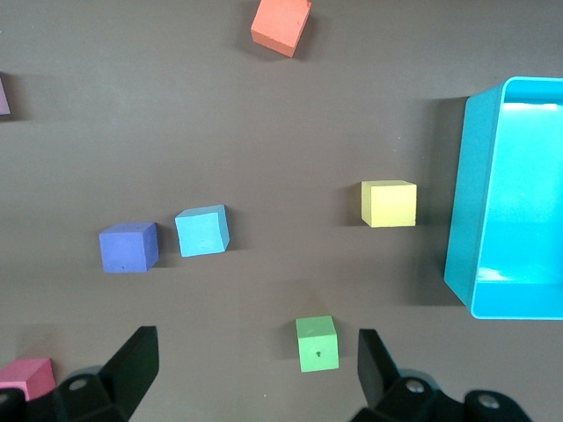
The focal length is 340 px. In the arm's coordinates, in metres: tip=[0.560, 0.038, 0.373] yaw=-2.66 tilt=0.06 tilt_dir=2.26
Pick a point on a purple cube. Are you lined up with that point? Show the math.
Purple cube: at (127, 243)
Where the gripper would land: (271, 207)
Error right in the image ~ -0.204 m
Error up in the image ~ -0.040 m
Image right, in the arm's axes = (cos(yaw), sin(yaw)) = (cos(-2.66), sin(-2.66)) = (-0.886, -0.463)
Image up, in the arm's axes = (-sin(yaw), cos(yaw)) = (0.463, -0.886)
Move = error right * image right + error up * image up = -0.204 * (-0.886, -0.463) + (-0.040) * (0.463, -0.886) = (0.162, 0.130) m
Goal = tip + move = (0.560, 0.038) + (0.162, 0.130) = (0.722, 0.168) m
Length of the move = sqrt(0.162**2 + 0.130**2) = 0.208 m
Lined up (within 0.02 m)? 0.208 >= 0.02, so no
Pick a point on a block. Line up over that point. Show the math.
Block: at (388, 200)
Where the gripper would land: (271, 207)
Error right in the image ~ 0.164 m
Error up in the image ~ 0.019 m
Image right, in the arm's axes = (cos(yaw), sin(yaw)) = (cos(-2.66), sin(-2.66)) = (-0.886, -0.463)
Image up, in the arm's axes = (-sin(yaw), cos(yaw)) = (0.463, -0.886)
Move = error right * image right + error up * image up = 0.164 * (-0.886, -0.463) + 0.019 * (0.463, -0.886) = (-0.137, -0.093) m
Goal = tip + move = (0.560, 0.038) + (-0.137, -0.093) = (0.423, -0.055) m
Length of the move = sqrt((-0.137)**2 + (-0.093)**2) = 0.166 m
Already lined up (within 0.02 m)? 0.166 >= 0.02, so no
